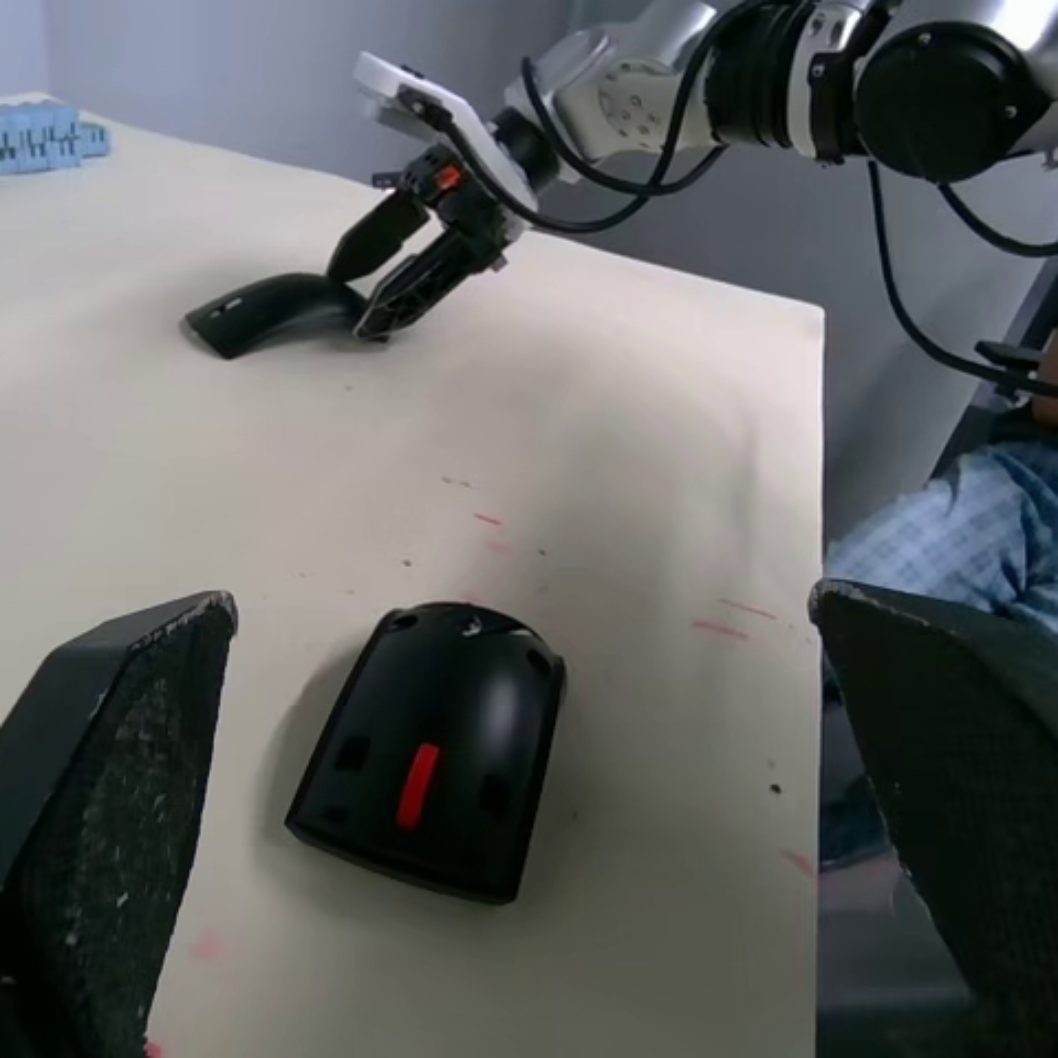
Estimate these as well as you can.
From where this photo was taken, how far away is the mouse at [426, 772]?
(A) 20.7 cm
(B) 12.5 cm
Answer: A
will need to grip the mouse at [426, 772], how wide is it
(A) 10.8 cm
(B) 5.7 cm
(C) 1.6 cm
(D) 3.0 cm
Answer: B
